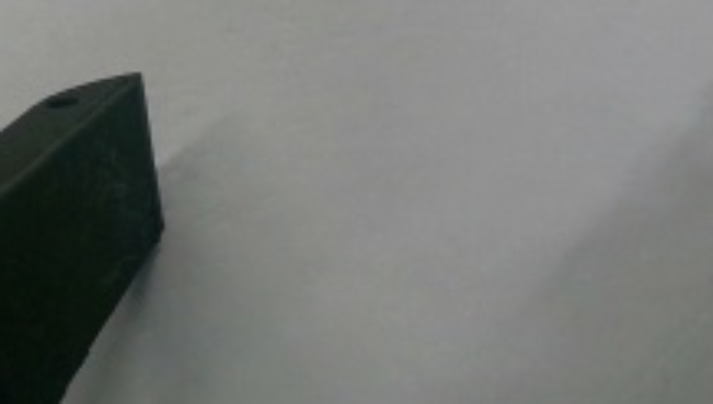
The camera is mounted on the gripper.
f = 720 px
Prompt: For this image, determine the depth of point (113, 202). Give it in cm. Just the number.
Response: 8.5

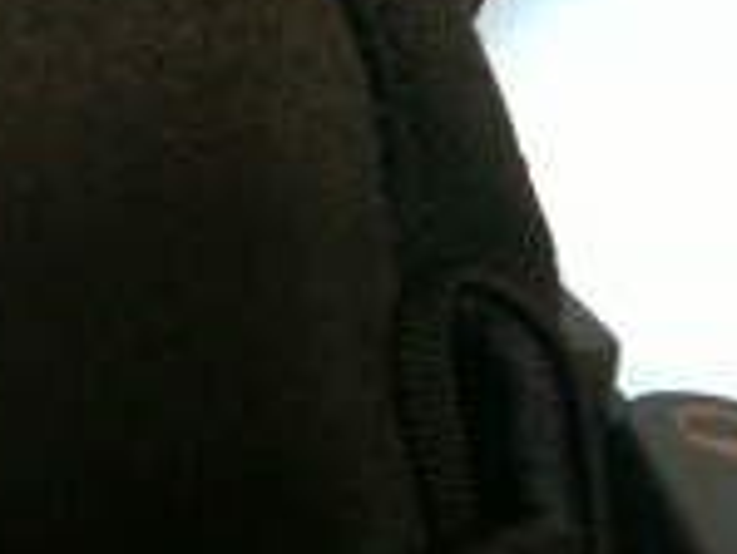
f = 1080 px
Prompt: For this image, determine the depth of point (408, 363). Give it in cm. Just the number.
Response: 7.4

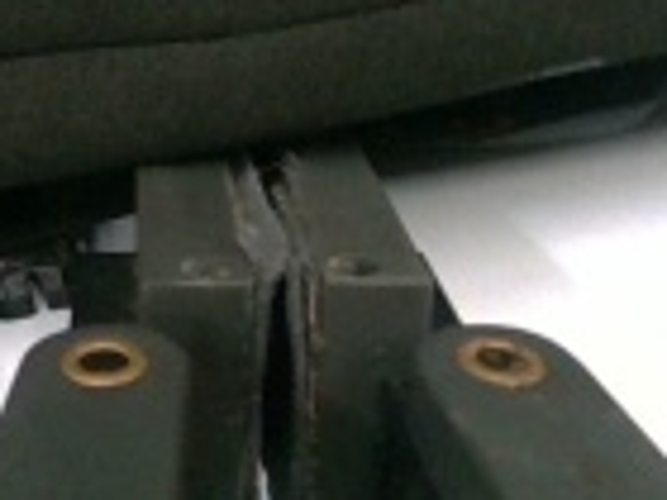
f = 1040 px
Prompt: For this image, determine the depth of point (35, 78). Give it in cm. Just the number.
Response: 8.4

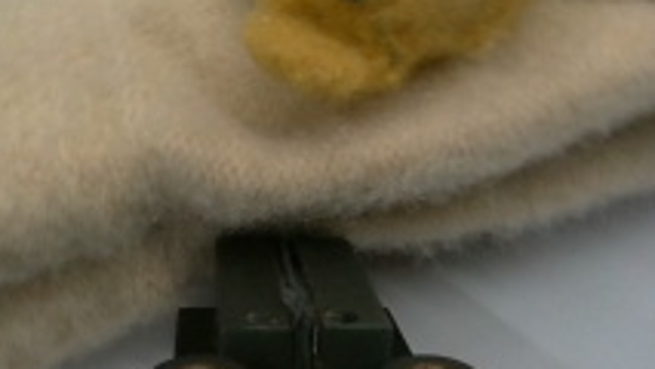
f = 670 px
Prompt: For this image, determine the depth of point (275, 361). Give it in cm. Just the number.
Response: 7.2

